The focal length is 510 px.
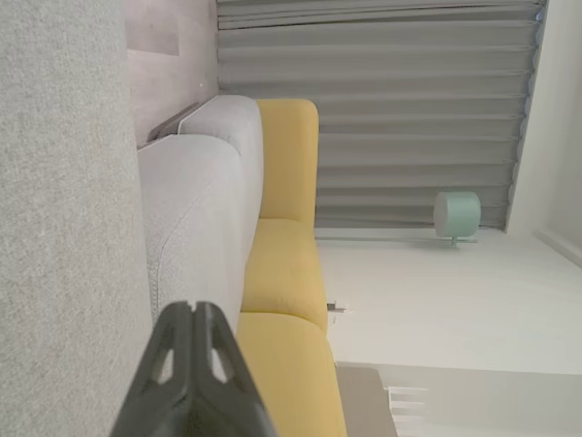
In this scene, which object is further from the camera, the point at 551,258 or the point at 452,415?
the point at 551,258

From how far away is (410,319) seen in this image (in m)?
2.457

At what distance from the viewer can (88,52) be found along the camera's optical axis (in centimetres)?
28.3

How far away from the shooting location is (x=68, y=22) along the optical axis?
0.258m

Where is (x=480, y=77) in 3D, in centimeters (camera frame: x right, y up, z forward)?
(119.1, 89.2, 364.5)

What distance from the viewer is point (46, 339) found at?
0.213m

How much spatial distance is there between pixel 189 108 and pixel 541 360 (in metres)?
1.877

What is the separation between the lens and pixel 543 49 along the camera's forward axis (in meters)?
3.572

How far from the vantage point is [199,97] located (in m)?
2.769

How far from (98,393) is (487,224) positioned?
394.6 cm

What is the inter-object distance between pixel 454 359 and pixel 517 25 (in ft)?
7.819

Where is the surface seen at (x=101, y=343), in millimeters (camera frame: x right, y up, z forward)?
(-113, -75, 284)

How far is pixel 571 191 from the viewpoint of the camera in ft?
11.908

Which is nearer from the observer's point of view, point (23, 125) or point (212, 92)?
point (23, 125)

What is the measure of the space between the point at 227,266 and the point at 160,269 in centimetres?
44.8

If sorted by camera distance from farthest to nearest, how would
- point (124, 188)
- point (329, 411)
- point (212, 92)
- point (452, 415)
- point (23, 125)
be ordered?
point (212, 92) > point (452, 415) > point (329, 411) > point (124, 188) > point (23, 125)

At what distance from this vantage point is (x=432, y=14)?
3.534 m

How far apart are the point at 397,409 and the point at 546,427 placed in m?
0.625

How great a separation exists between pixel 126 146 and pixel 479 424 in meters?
2.166

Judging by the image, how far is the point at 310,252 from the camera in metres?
2.418

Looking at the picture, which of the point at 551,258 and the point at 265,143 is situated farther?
the point at 551,258

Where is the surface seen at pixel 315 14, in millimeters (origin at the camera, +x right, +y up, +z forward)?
(136, 1309, 3503)

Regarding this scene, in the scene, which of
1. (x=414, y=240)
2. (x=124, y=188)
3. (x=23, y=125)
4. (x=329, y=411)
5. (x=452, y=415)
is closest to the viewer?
(x=23, y=125)
